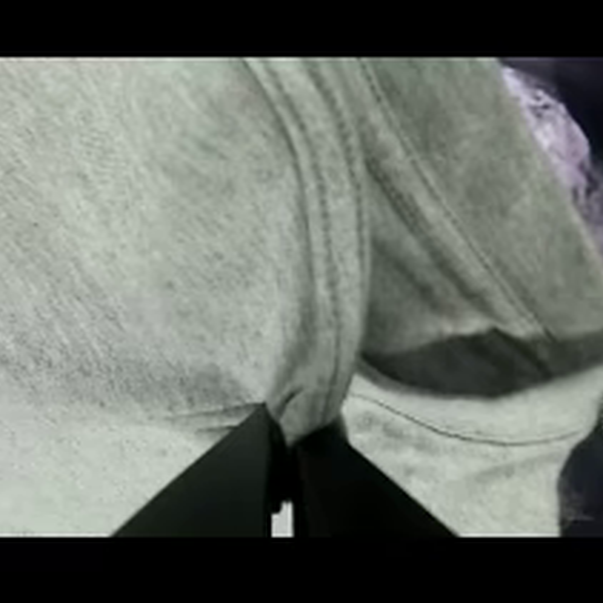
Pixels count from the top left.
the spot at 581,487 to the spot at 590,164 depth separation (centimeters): 7.7
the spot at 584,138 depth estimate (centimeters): 15.5
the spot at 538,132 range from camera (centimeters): 15.4
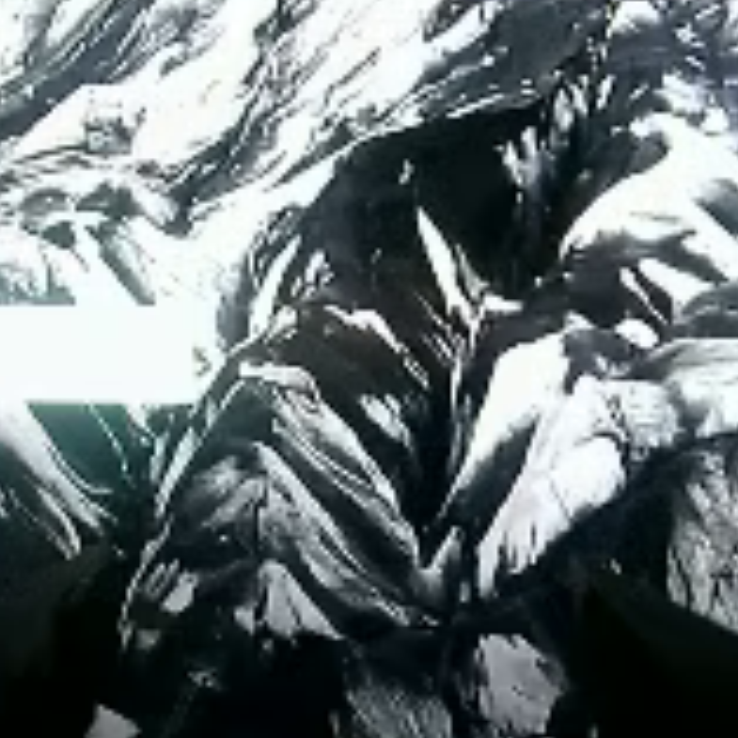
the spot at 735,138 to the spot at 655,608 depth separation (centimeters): 12.3
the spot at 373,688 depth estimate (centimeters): 33.2
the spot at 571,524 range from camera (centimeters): 31.6
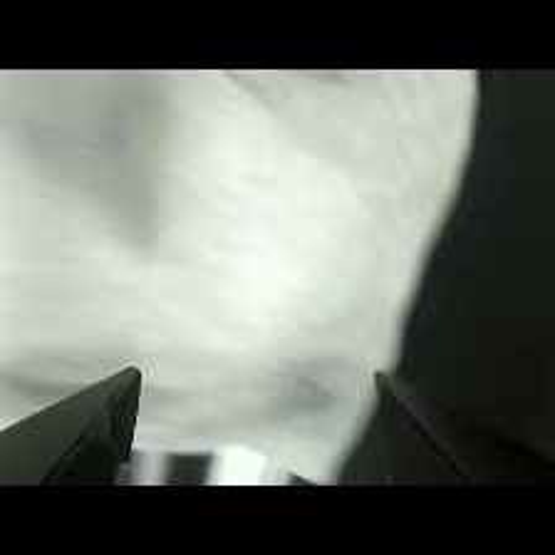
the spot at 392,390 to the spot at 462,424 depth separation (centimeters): 2.8
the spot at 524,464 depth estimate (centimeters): 12.4
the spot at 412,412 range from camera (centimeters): 15.6
